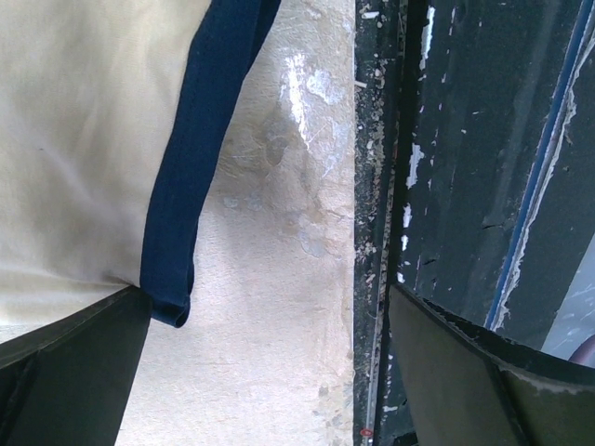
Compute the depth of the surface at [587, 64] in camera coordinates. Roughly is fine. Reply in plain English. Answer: The camera is separated from the surface at [587, 64] by 149 mm.
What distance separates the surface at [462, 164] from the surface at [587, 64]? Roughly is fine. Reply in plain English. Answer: The surface at [462, 164] and the surface at [587, 64] are 55 mm apart.
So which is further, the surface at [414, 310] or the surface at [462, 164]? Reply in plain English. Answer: Of the surface at [414, 310] and the surface at [462, 164], the more remote from the camera is the surface at [462, 164].
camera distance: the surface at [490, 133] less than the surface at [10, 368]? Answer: no
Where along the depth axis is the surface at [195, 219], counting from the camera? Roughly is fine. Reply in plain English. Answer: Measured from the camera, the surface at [195, 219] is 138 mm away.
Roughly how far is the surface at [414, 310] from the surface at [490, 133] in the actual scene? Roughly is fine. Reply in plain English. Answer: The distance from the surface at [414, 310] to the surface at [490, 133] is 83 mm.
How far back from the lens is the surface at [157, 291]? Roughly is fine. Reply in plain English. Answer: Seen from the camera, the surface at [157, 291] lies at a depth of 149 mm.
